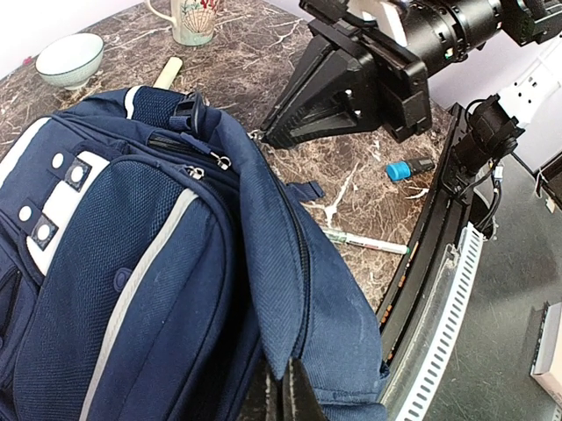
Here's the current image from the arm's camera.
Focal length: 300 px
In the actual world, the spot at pixel (373,262) is how far from the spot at pixel (189,139) (inches)? Answer in JSON.
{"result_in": 10.0}
Depth estimate for the spot at pixel (80,267), please. Use inches. Answer in JSON.
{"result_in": 6.6}
Quick one: depth of the spot at pixel (82,84) (inches)? Answer in JSON.
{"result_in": 14.7}
